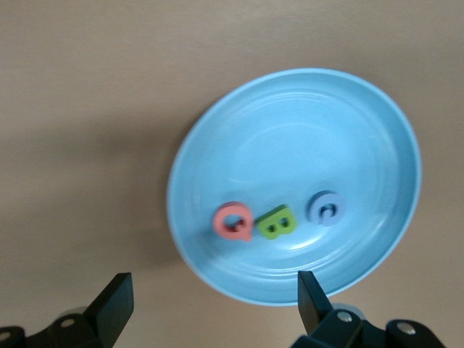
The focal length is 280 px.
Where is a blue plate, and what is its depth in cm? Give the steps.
Pixel: (297, 134)
Endpoints: (168, 217), (419, 155)
Apparent span = √((419 − 168)² + (217 − 155)²) = 259 px
Actual span ≈ 19.6 cm
Depth = focal length × actual span / apparent span = 280 × 19.6 / 259 = 21.2 cm
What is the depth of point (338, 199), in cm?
24.0
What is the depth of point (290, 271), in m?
0.26
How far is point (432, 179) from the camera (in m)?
0.25
